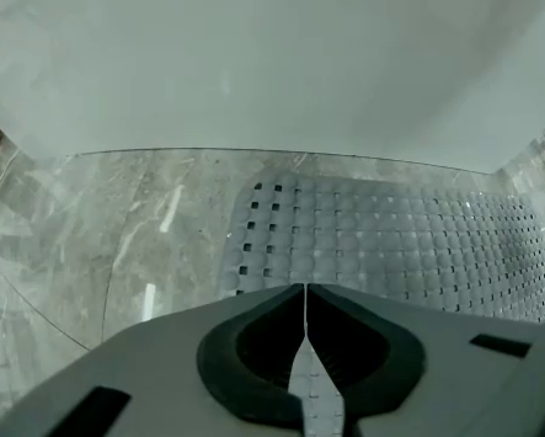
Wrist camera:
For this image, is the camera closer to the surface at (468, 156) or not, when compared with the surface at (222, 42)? no
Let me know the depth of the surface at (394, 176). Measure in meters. about 0.253 m
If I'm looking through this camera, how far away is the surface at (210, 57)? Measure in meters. about 0.161 m
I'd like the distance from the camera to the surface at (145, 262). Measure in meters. about 0.238 m
